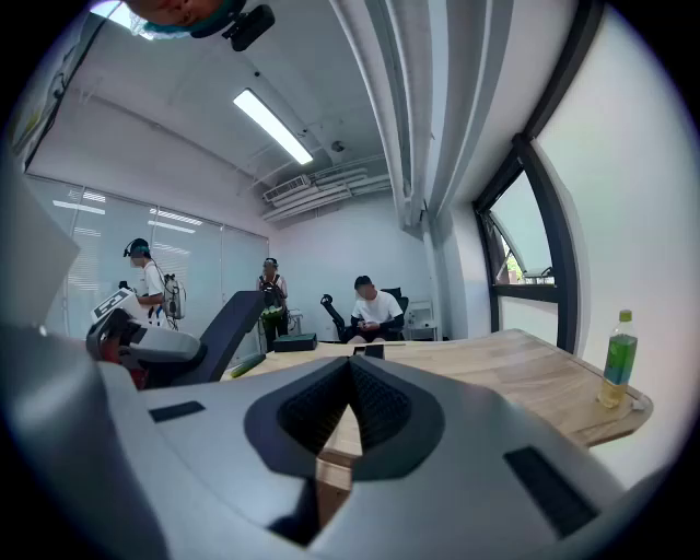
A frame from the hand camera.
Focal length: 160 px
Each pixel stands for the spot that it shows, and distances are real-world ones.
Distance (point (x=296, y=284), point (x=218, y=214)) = 1.96 meters
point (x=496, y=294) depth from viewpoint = 1.23 meters
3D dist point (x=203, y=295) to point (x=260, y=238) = 1.62 meters
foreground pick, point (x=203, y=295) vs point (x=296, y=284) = Point (x=203, y=295)
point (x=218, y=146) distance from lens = 1.80 meters
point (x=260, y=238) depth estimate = 3.19 meters
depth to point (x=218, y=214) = 2.31 meters
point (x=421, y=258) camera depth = 2.51 meters
